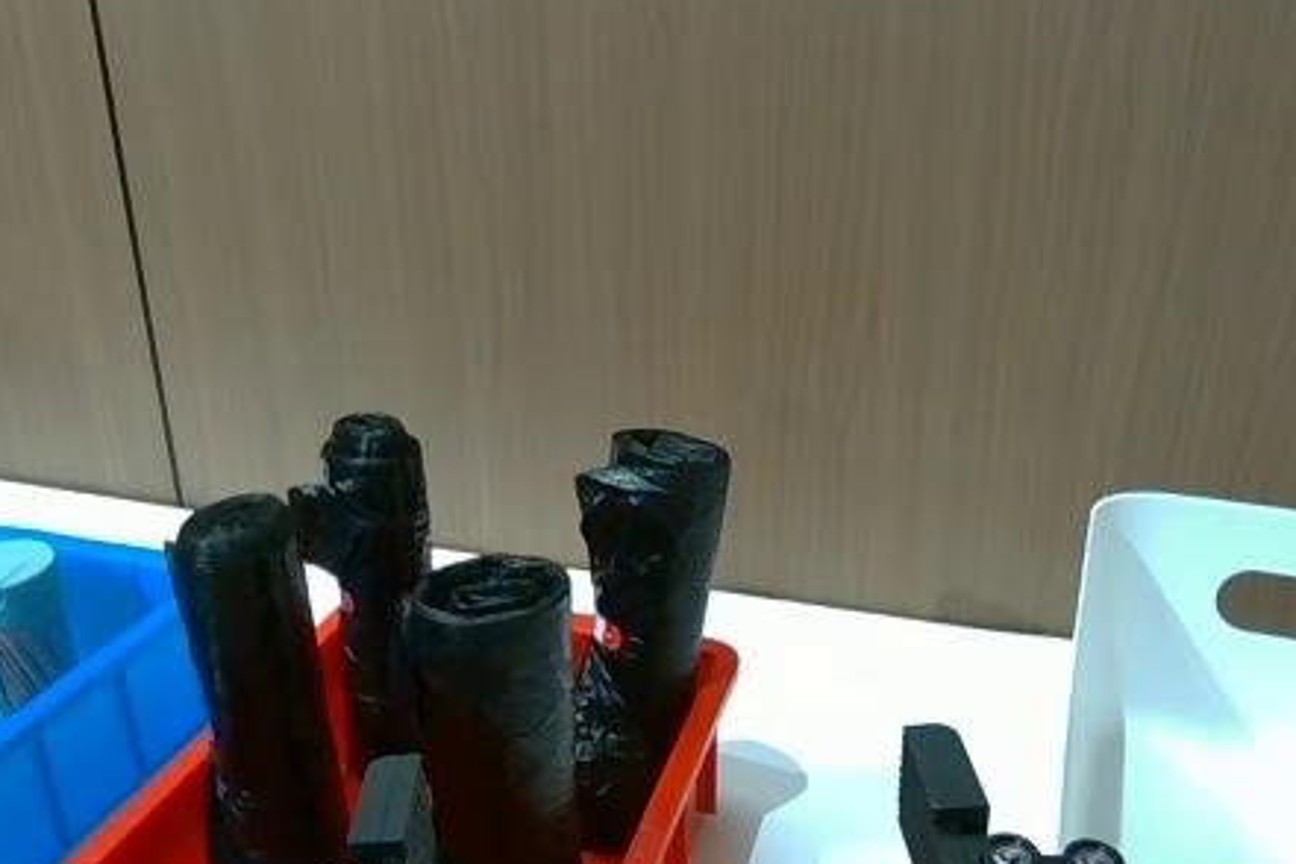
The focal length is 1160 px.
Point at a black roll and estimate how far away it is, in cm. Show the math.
Position in the image: (274, 806)
Opposite edges: (206, 704), (322, 687)
Size in the image = √((322 − 206)² + (704 − 687)²) = 117 px
Actual size ≈ 3.7 cm
Distance from the camera = focal length × actual size / size in the image = 1160 × 3.7 / 117 = 36.7 cm
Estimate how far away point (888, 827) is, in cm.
47.7
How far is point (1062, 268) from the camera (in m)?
0.545
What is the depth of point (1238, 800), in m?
0.490
